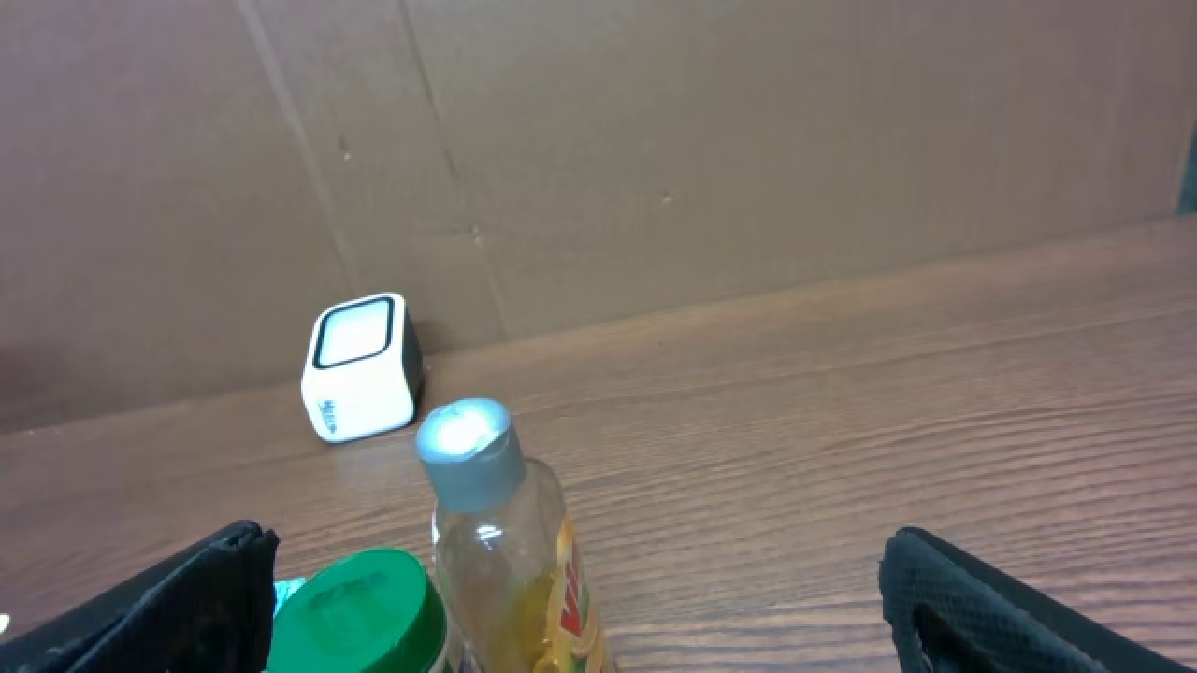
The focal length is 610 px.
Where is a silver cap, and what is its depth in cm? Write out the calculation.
Position in the image: (468, 442)
Endpoints: (452, 404), (491, 510)
Size in the image = √((491 - 452)² + (510 - 404)²) = 113 px
Real size ≈ 3.5 cm
Distance from the camera = focal length · real size / size in the image = 610 · 3.5 / 113 = 18.9 cm
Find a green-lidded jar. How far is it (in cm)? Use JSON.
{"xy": [360, 623], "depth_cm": 23.3}
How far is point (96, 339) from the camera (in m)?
0.704
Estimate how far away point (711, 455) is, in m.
0.408
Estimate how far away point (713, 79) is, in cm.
53.6
